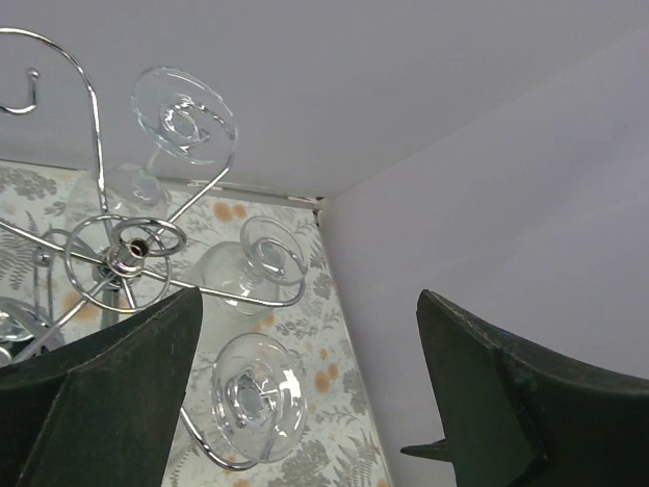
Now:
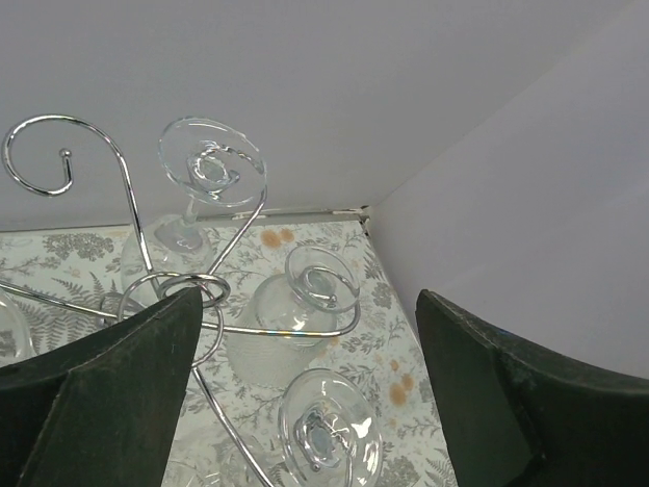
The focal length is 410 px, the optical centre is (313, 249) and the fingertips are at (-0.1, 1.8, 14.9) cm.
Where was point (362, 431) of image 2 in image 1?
[294, 389]
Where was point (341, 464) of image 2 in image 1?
[266, 424]
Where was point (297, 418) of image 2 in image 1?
[230, 377]
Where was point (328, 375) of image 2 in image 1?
[264, 339]
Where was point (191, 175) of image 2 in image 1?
[162, 125]
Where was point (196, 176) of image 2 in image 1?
[166, 127]
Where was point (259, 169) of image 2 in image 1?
[230, 134]
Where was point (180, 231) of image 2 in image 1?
[137, 181]
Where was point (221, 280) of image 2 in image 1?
[179, 230]
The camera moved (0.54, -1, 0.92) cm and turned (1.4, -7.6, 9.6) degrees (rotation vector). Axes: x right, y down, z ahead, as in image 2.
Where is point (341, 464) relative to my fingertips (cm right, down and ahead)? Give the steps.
Same point in image 1: (266, 424)
Lens distortion: small
Without the rotation = (266, 424) rotated by (-1.4, 7.6, -9.6) degrees = (351, 437)
Parallax in y = 437 - 464 = -27 px
Pixels from centre = 437 - 249 = 188 px
Depth = (focal length × move down - pixels from centre × move ahead) / parallax = (410 × (-1) - 188 × 0.92) / (-27) = (-410 - 172.96) / (-27) = -582.96 / (-27) = 21.6 cm
Right of the camera ≈ 1.5 cm
Down from the camera ≈ 11.5 cm
Offset = (right, down, depth) - fingertips = (1.5, 11.5, 21.6) - (-0.1, 1.8, 14.9) = (1.6, 9.7, 6.7) cm
Between the fingers? no
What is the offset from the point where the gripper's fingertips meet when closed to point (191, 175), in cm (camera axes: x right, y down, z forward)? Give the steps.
Same point in image 1: (162, 125)
Lens distortion: small, but the parallax is too slight for a reliable depth
Depth by eye ≈ 25.0 cm
Right of the camera = (x - centre x) × depth / focal length = (191 - 313) × 25.0 / 410 = -7.4 cm
Down from the camera = (y - centre y) × depth / focal length = (175 - 249) × 25.0 / 410 = -4.5 cm
Offset = (right, down, depth) - fingertips = (-7.4, -4.5, 25.0) - (-0.1, 1.8, 14.9) = (-7.3, -6.3, 10.1) cm
Between the fingers? no
